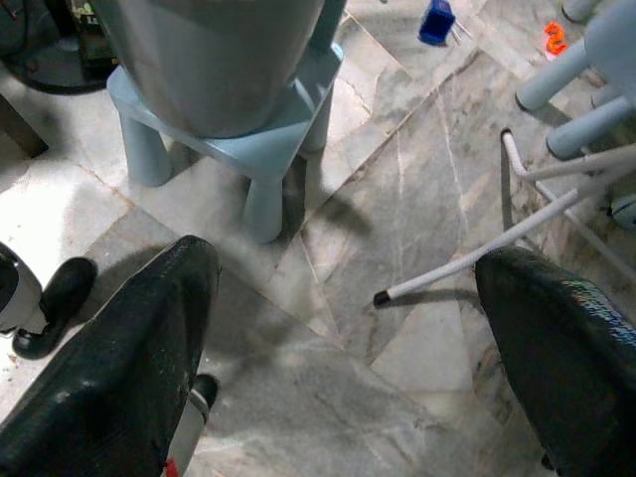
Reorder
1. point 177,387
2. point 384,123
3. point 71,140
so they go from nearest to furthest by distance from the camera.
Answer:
point 177,387 → point 71,140 → point 384,123

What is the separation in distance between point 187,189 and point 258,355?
367mm

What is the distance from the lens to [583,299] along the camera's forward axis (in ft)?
0.222

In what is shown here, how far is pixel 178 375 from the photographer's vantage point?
0.249 feet

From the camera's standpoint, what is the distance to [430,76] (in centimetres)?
101.3

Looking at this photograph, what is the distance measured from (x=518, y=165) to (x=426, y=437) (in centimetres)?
62.4

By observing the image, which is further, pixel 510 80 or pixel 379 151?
pixel 510 80

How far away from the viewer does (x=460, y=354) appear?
85.0cm

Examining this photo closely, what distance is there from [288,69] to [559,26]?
1.047m

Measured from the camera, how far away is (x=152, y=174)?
0.769 meters

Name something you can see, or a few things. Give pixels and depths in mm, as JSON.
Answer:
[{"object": "marble floor", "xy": [397, 258], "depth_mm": 873}]

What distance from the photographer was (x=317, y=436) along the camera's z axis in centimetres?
75.2

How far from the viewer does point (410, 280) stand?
81.2cm

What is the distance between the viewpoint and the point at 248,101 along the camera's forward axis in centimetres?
50.3

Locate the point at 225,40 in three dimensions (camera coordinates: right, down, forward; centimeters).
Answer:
(-8.9, -18.8, 37.0)

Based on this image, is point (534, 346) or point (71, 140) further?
point (71, 140)

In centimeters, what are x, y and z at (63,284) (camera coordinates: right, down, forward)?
(-44.4, 7.8, 68.0)

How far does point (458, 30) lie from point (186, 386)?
4.025 feet
